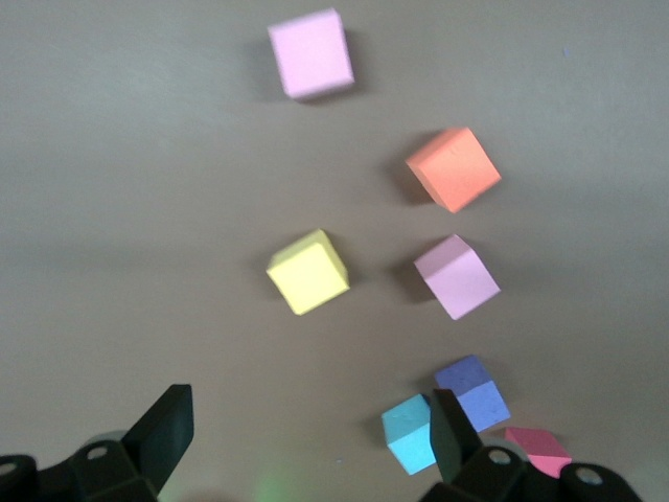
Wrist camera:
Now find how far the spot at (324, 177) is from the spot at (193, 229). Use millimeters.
164 mm
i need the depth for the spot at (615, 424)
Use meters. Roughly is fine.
0.57 m
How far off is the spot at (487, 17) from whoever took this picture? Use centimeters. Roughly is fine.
41 cm
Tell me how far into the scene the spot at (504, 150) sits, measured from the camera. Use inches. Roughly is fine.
18 in
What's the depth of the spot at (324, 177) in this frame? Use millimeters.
458 mm
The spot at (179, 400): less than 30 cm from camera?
yes
